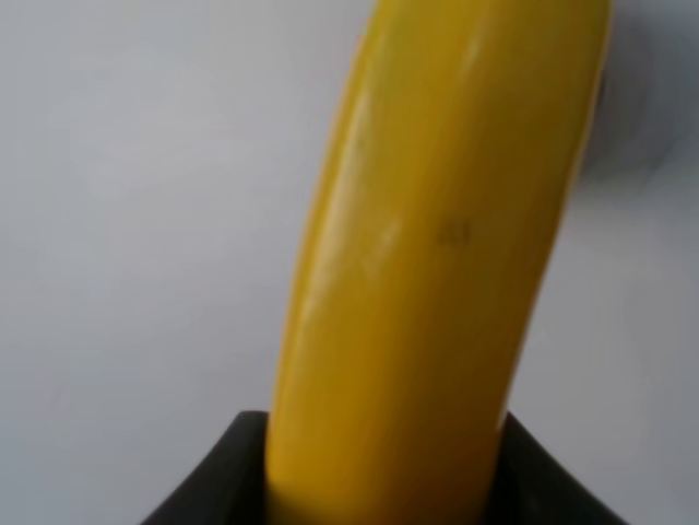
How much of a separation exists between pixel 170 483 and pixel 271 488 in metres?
0.284

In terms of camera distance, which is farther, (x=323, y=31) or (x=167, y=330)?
(x=167, y=330)

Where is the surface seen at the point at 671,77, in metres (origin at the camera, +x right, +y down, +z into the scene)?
(0.120, -0.071, 0.248)

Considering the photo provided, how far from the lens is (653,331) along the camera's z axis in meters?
0.258

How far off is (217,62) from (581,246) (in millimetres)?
185

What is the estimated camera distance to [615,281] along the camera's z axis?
0.262 metres

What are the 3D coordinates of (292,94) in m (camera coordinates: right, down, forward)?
(-0.025, -0.078, 0.300)

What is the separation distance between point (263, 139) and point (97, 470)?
21.7 centimetres

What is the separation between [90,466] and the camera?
383mm

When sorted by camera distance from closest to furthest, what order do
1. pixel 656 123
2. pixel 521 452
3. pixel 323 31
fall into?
pixel 521 452 < pixel 656 123 < pixel 323 31

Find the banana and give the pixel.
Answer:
(437,273)

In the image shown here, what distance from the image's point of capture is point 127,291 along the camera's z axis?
0.356m

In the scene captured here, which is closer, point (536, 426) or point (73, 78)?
point (536, 426)

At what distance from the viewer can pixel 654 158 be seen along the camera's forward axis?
0.253m

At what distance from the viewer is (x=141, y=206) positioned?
0.344m

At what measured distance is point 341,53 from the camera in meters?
0.288

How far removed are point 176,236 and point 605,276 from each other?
0.205 meters

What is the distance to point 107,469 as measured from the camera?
377 millimetres
